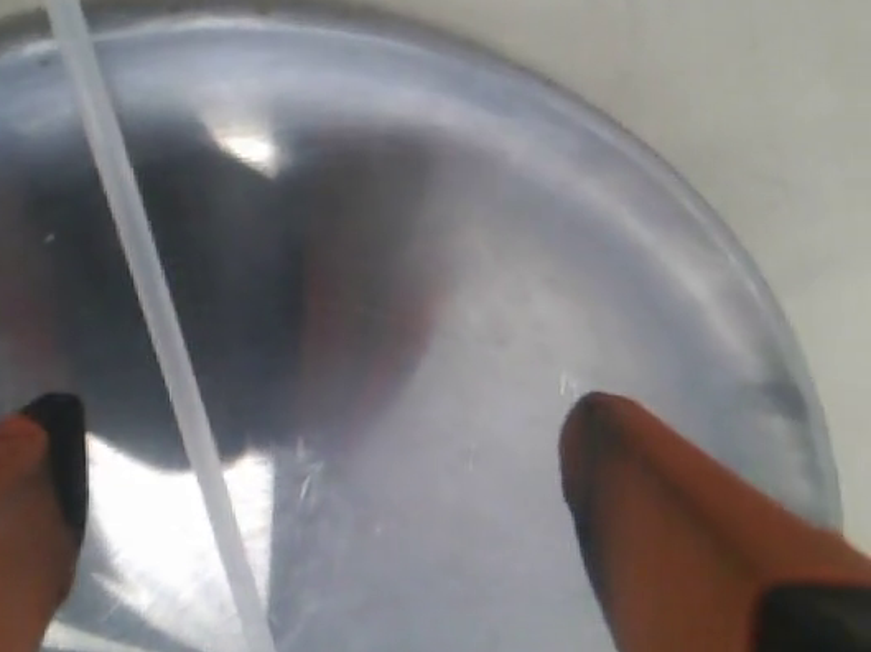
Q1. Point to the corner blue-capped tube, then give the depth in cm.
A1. I don't see any corner blue-capped tube in this image.

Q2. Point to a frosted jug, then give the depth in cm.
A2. I can't tell, because I don't see any frosted jug.

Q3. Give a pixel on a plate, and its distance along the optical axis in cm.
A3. 558,208, 16 centimetres

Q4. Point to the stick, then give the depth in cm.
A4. 139,275, 14 centimetres

